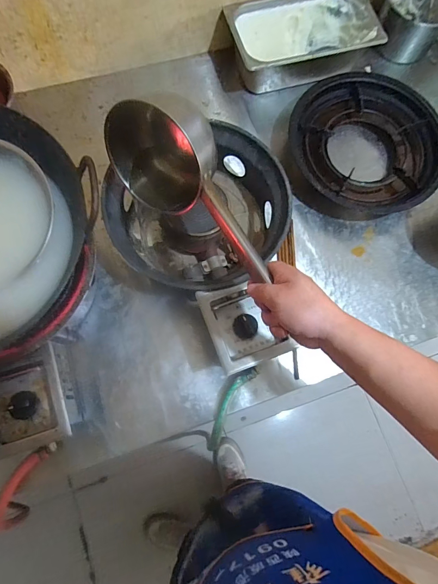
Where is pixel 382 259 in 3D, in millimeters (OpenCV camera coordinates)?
(339, -65, 727)

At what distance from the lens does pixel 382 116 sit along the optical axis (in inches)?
31.22

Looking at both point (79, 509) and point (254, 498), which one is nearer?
point (254, 498)

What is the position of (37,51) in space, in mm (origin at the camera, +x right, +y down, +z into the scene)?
(-360, -475, 721)

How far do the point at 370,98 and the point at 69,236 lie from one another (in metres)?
0.708

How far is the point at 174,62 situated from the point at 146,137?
0.383 meters

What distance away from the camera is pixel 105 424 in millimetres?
600

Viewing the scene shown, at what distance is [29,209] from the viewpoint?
1.730 feet

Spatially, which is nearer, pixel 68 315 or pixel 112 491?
pixel 68 315

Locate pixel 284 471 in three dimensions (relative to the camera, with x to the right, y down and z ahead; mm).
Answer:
(255, 700, 1310)

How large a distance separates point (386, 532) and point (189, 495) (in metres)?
0.749

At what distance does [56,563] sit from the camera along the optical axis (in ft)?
3.659

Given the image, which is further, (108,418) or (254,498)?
(254,498)

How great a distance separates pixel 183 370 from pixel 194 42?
2.425ft

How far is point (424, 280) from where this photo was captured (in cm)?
71.7

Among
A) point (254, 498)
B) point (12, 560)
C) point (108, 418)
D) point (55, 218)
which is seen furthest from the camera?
point (12, 560)

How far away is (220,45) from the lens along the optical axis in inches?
32.65

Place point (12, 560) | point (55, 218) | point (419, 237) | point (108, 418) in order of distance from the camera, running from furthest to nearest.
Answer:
1. point (12, 560)
2. point (419, 237)
3. point (108, 418)
4. point (55, 218)

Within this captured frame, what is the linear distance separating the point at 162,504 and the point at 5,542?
1.690 ft

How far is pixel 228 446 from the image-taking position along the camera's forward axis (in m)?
1.247

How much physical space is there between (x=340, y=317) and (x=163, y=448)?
1.118 metres

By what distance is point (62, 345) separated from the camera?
603 mm

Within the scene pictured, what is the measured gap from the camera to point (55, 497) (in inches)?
46.00
